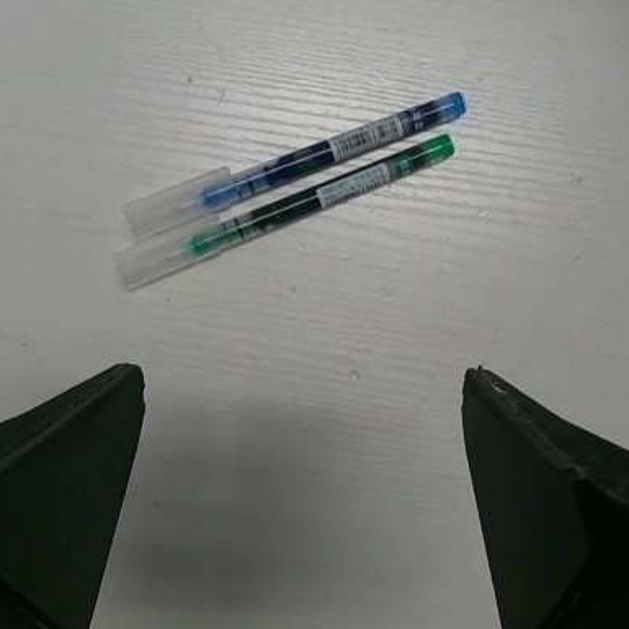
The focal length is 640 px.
L/R offset from the gripper to the blue pen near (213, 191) (centimeters)	4 left
the blue pen forward offset from fingertips along the gripper's axis (centimeters)	11
